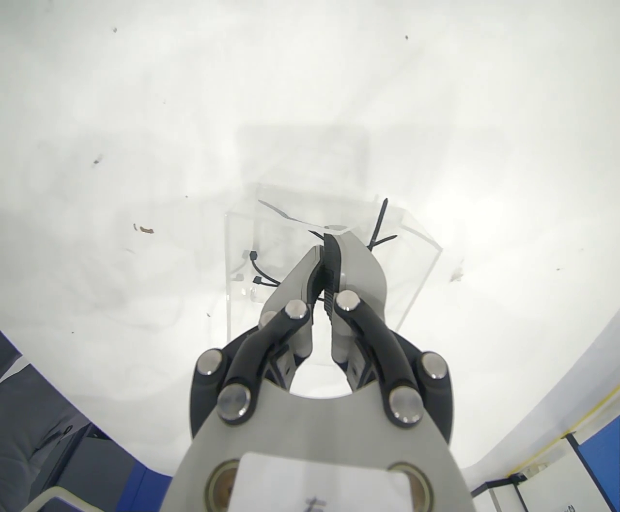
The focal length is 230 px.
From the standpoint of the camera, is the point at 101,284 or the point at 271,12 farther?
the point at 101,284

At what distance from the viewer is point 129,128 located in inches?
4.13

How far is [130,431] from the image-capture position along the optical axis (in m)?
0.290

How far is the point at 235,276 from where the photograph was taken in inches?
6.03

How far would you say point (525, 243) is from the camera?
14.2 cm

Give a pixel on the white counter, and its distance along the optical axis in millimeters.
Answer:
(121, 121), 103 millimeters

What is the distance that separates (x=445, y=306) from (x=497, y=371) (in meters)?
0.120

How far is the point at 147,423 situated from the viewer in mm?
273

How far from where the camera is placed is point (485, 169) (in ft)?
0.389

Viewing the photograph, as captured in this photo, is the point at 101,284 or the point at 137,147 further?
the point at 101,284

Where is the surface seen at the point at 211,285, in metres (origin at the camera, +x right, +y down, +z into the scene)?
(-0.071, 0.027, 0.157)

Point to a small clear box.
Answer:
(422,271)

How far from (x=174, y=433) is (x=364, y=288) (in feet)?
1.194

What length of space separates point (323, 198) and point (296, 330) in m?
0.072

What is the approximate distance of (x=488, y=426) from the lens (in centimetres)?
28.6

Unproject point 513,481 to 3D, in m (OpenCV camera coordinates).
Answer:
(2.714, 3.244, 2.812)

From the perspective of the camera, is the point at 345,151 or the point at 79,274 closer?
the point at 345,151

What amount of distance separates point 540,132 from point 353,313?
0.129 m

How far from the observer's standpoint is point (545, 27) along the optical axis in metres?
0.086
